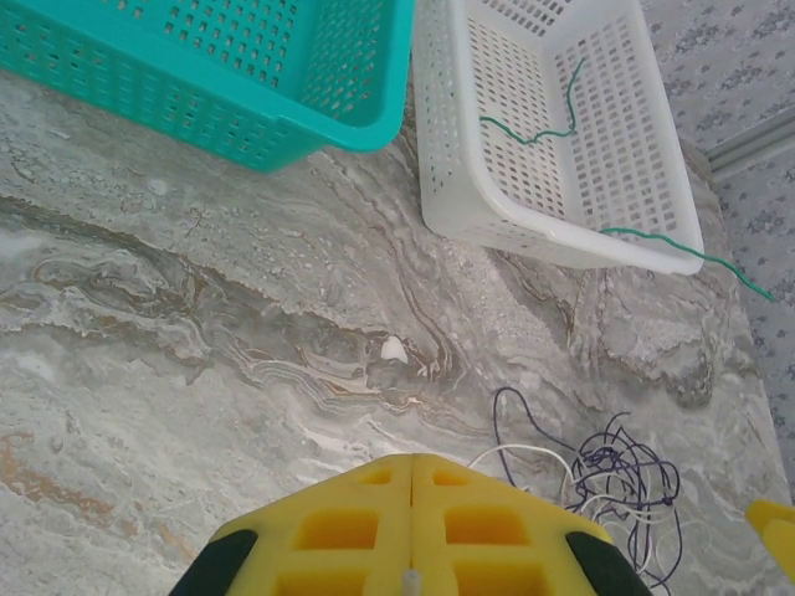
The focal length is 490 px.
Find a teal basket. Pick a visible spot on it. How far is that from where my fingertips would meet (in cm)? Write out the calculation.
Where the fingertips would meet: pixel (410, 482), depth ≈ 9.3 cm
Teal basket: pixel (324, 92), depth ≈ 31.5 cm
Ahead = object depth − fingertip depth = 31.5 − 9.3 = 22.2 cm
Right of the fingertips ≈ -5.2 cm
Down from the fingertips ≈ -16.9 cm
Total distance = √(ahead² + right² + down²) = √(22.2² + (-5.2)² + (-16.9)²) = 28.4 cm
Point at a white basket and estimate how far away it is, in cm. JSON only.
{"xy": [498, 58], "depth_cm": 50.7}
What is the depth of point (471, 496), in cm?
7.3
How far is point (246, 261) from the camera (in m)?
0.299
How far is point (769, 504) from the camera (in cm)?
32.0
